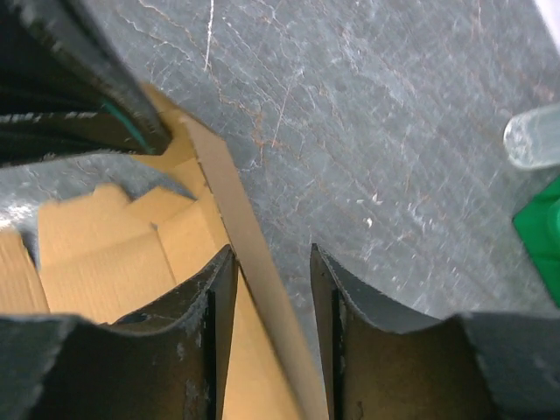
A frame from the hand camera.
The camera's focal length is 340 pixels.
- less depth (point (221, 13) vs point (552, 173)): Point (221, 13)
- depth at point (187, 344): 6.7 centimeters
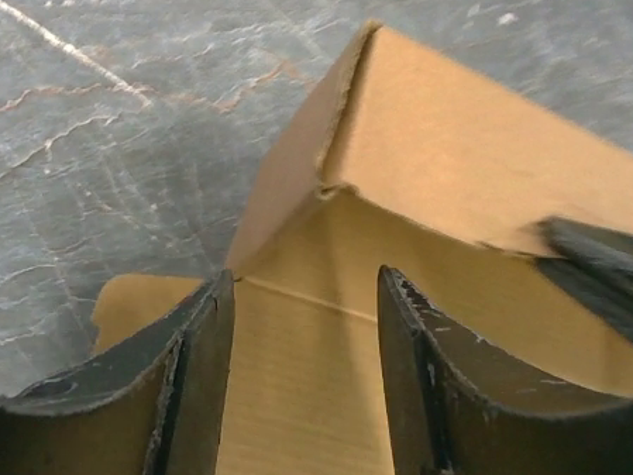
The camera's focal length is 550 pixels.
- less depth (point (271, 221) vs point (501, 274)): Point (271, 221)
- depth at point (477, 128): 14.4 centimeters
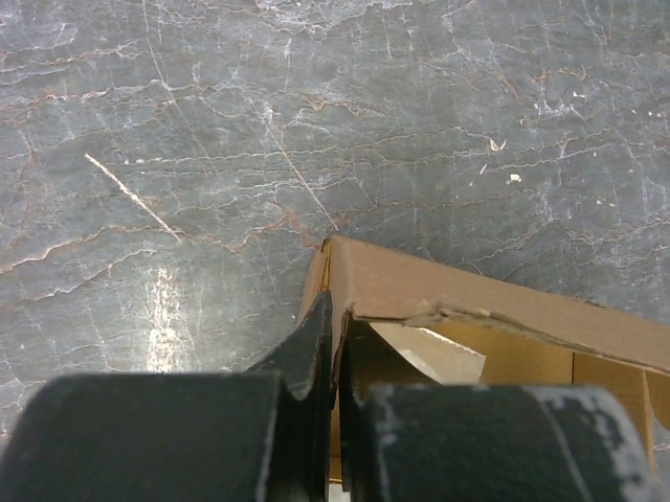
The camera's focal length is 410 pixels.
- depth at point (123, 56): 22.6 centimeters
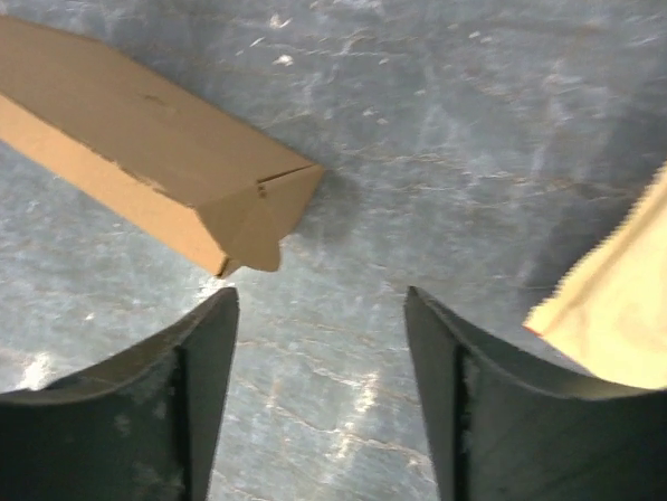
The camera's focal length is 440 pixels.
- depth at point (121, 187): 16.7 centimeters
